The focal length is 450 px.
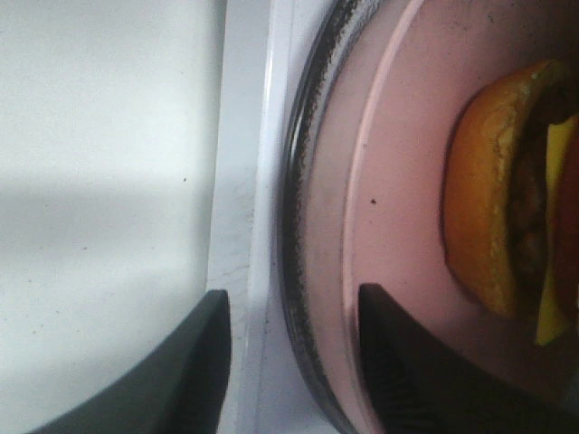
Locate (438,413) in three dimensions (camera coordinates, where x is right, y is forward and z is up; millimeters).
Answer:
(23, 69, -32)

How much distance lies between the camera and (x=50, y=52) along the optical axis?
13.7 cm

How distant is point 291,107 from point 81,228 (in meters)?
0.079

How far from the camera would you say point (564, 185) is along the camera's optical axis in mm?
144

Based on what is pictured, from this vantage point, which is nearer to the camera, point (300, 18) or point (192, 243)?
point (300, 18)

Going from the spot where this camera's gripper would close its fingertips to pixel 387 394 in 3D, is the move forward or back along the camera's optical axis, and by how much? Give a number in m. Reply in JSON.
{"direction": "back", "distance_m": 0.026}

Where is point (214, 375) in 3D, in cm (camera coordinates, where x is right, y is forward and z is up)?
(-1.9, 11.3, -4.4)

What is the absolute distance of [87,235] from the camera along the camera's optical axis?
0.148 metres

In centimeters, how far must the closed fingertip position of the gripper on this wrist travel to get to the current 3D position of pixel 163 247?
6.3

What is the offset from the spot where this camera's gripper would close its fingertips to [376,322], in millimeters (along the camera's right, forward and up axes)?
(19, -19, 4)

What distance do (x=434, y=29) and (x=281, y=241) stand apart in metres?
0.091

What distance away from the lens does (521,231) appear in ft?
0.519

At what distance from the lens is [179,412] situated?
0.246 ft

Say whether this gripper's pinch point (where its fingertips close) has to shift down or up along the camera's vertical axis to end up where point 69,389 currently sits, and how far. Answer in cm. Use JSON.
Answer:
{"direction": "down", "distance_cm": 3.0}

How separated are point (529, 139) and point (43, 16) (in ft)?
0.533

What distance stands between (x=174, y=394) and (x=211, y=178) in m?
0.107

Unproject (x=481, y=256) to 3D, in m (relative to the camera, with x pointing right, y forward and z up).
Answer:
(0.071, 0.168, -0.021)

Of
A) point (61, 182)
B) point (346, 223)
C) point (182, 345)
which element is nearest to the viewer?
point (182, 345)

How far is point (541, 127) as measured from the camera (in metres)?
0.161

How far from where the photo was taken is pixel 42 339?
5.57 inches

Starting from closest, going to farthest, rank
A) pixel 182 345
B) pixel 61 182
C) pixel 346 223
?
1. pixel 182 345
2. pixel 346 223
3. pixel 61 182

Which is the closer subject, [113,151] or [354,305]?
[354,305]

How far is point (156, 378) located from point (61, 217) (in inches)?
3.53

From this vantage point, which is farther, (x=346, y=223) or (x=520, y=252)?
(x=520, y=252)

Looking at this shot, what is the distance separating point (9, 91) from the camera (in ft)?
0.433

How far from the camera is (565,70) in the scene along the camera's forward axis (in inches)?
6.71

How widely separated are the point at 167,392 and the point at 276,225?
7.1cm
